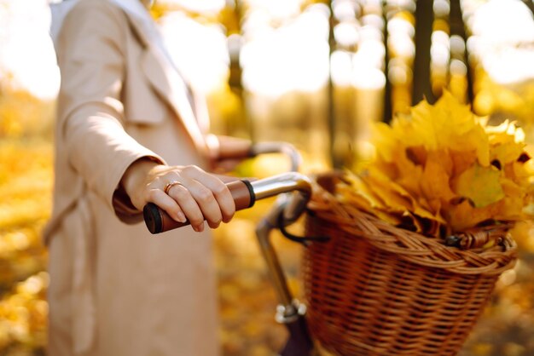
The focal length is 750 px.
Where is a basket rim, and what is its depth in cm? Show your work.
Position in the image: (411, 239)
Edges: (307, 207), (512, 267)
Apparent span = √((512 - 307)² + (267 - 207)²) = 214 px
Real span ≈ 28.0 cm
Distance from the camera = focal length × real span / apparent span = 750 × 28.0 / 214 = 98.1 cm
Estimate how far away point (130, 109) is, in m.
1.18
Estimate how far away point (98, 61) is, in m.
1.11
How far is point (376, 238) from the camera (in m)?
0.98
